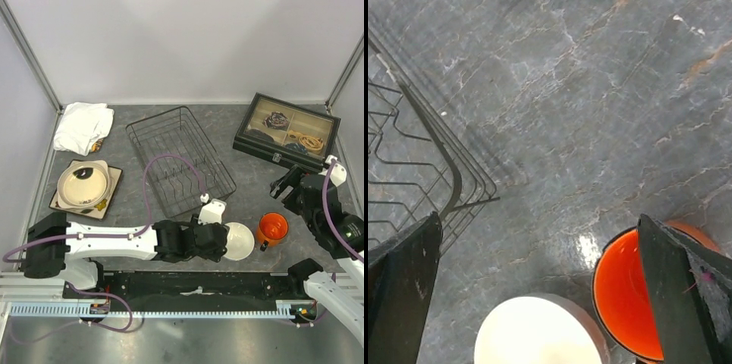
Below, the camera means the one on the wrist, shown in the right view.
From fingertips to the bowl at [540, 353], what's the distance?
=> 241mm
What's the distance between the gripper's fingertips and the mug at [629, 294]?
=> 192mm
